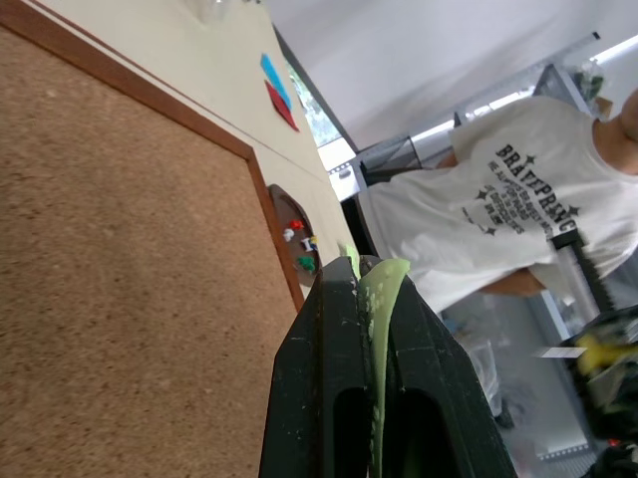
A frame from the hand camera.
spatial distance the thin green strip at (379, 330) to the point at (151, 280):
0.126 meters
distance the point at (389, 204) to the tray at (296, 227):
0.670 meters
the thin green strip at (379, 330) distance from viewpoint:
0.067 meters
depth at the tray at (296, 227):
0.375 meters
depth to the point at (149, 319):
0.155 meters
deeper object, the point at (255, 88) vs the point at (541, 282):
the point at (541, 282)
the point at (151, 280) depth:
0.164 meters
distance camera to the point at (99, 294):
0.138 meters
